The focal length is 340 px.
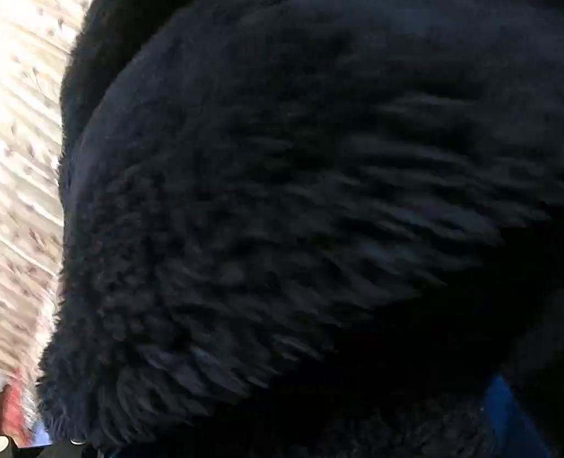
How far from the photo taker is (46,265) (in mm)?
1155

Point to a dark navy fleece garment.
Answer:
[353, 179]

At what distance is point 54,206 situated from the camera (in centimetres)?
110.8

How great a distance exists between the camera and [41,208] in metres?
1.087

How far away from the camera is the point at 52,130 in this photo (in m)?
1.021

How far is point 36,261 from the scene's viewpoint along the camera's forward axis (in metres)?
1.129

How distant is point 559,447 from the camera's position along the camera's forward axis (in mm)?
47

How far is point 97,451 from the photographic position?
63 mm

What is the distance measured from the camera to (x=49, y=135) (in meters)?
1.021
